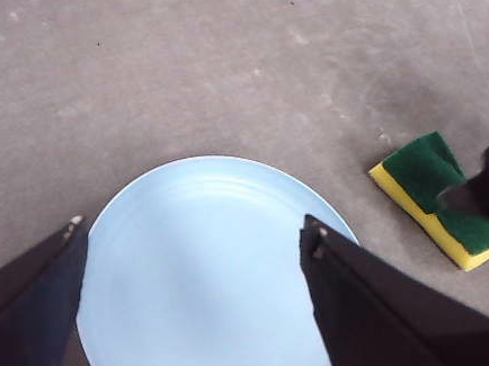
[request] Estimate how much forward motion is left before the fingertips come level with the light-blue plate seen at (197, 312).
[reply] 0.170 metres
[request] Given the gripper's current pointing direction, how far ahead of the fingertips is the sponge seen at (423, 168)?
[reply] 0.265 metres
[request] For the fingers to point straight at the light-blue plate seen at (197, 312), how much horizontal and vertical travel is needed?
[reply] right by 0.002 metres, then down by 0.168 metres
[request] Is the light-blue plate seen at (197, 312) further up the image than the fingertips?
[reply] no
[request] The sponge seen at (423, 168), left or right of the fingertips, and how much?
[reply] right by 0.186 metres
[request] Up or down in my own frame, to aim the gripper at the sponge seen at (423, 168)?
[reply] down
